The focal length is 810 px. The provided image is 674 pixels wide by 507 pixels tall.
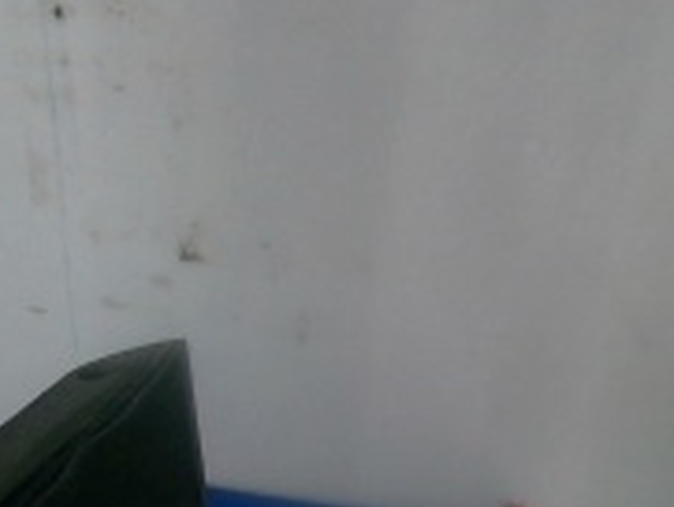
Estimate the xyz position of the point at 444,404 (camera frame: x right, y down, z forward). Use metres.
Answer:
(0.035, 0.049, 0.257)

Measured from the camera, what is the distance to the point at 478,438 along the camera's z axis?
0.26 metres

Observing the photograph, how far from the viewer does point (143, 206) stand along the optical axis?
261mm

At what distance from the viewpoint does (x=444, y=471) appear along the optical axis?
264mm

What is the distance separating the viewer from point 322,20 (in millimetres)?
231

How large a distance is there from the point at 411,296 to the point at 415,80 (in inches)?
2.52

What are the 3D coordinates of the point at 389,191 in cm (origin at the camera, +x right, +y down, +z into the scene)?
(1.6, -1.8, 24.0)

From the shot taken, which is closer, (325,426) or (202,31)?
(202,31)

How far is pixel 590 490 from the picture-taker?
254 millimetres

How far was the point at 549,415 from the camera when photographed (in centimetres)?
24.9

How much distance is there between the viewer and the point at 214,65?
0.24 m

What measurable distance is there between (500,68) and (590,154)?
1.35 inches

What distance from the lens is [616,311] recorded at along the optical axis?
9.20 inches

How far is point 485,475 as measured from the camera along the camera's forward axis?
261 mm

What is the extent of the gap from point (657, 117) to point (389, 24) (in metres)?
0.08

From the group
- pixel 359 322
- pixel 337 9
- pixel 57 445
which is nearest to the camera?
pixel 57 445

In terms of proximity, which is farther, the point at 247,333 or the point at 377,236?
the point at 247,333

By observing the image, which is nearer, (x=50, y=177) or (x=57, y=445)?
(x=57, y=445)

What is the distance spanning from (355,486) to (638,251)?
0.12 m

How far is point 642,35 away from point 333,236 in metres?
0.10

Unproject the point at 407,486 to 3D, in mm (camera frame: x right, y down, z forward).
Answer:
(24, 79, 269)

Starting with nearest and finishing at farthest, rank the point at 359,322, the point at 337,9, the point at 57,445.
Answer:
the point at 57,445, the point at 337,9, the point at 359,322

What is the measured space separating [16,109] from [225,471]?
130mm
